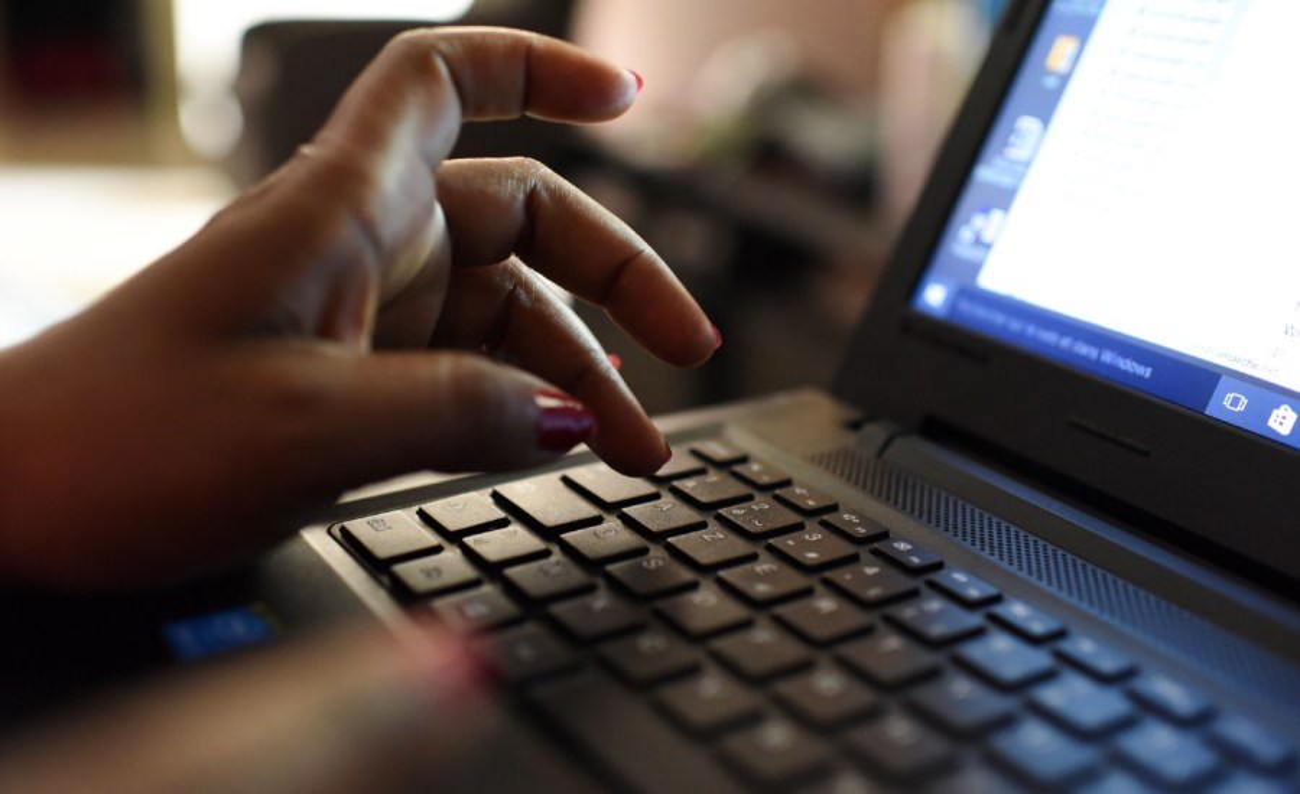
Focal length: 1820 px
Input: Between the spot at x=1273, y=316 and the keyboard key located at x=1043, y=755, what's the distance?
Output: 4.2 in
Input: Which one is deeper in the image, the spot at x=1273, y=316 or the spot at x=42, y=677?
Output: the spot at x=1273, y=316
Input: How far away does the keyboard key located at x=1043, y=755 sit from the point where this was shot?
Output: 10.1 in
